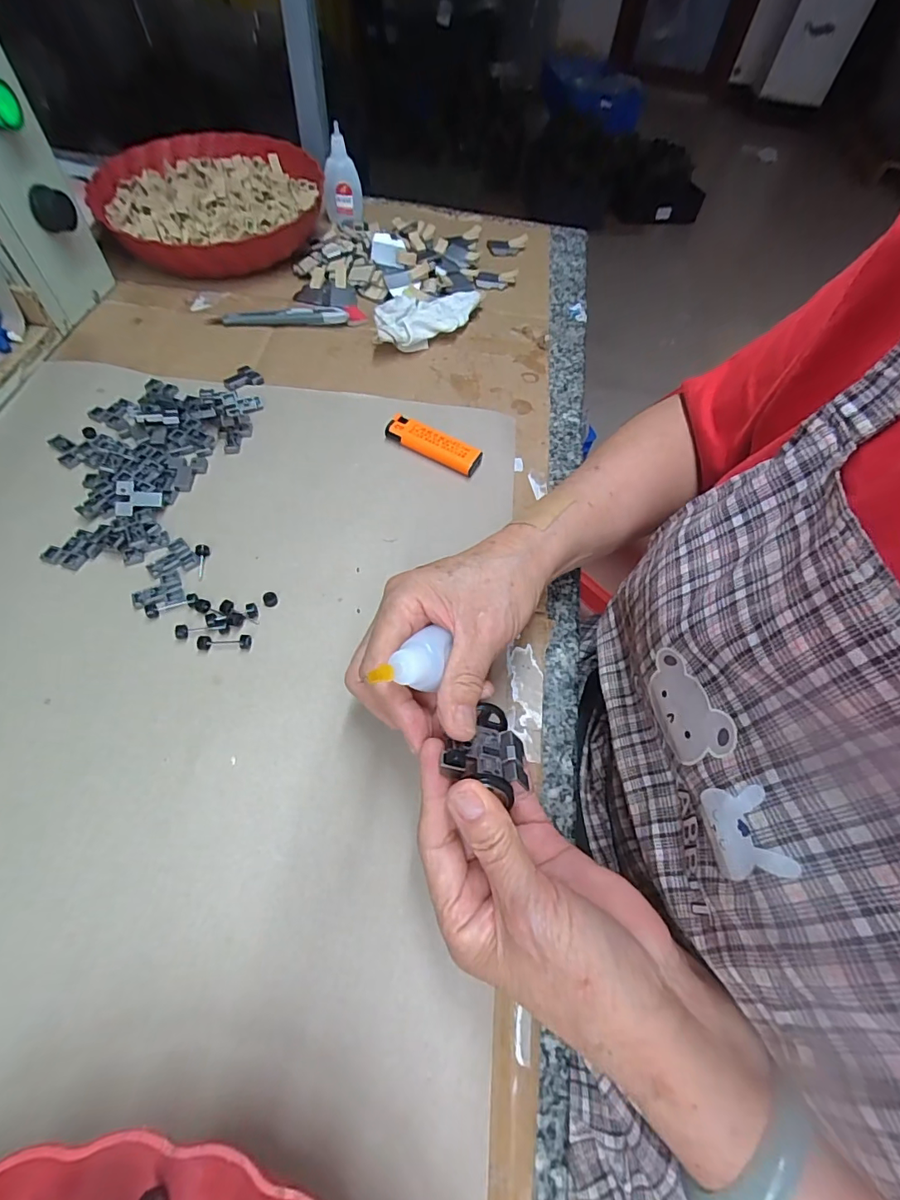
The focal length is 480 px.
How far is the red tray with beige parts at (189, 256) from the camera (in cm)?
54.7
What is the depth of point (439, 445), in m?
0.390
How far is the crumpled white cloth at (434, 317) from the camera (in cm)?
48.2
